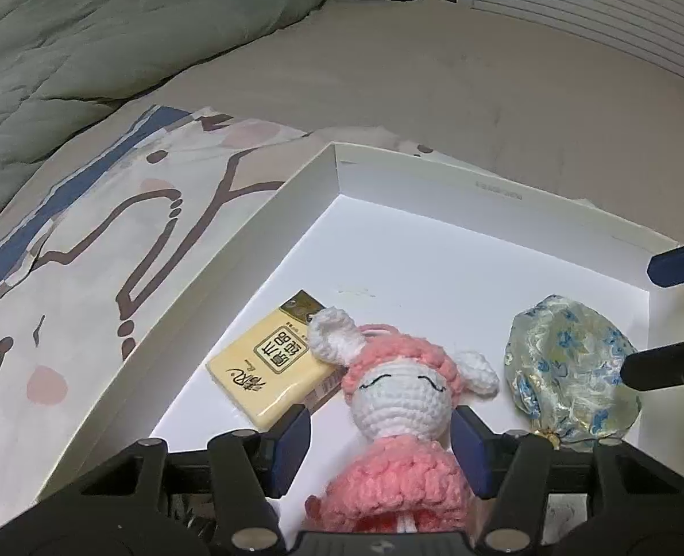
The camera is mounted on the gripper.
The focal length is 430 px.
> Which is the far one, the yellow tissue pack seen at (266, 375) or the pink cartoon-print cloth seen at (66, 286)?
The pink cartoon-print cloth is further away.
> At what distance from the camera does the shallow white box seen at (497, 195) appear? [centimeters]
28.7 centimeters from the camera.
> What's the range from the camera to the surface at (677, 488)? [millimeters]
That's 56 millimeters.
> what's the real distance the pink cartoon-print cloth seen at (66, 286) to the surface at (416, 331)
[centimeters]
Estimated: 28.6 centimeters.
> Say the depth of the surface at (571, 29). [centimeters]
It's about 75.3 centimeters away.
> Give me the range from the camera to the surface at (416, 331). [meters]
0.258 meters or so.
